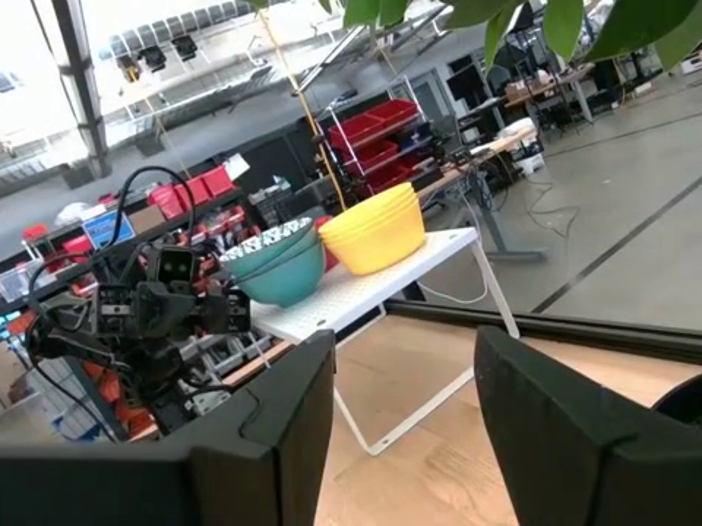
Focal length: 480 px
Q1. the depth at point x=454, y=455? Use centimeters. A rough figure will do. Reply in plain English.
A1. Approximately 40 cm.

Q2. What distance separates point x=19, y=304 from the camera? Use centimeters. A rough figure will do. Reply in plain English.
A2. Approximately 247 cm.

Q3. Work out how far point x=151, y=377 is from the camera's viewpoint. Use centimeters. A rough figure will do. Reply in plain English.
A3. Somewhere near 66 cm.

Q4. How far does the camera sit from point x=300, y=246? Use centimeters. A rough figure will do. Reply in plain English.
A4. About 52 cm.

